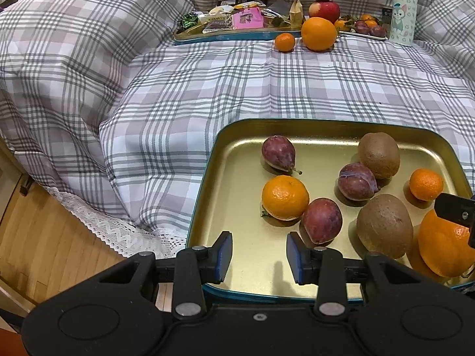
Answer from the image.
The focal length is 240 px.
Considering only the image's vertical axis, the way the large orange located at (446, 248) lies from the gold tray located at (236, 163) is down.
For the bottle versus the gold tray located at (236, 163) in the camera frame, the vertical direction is up.
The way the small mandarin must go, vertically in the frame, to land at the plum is down.
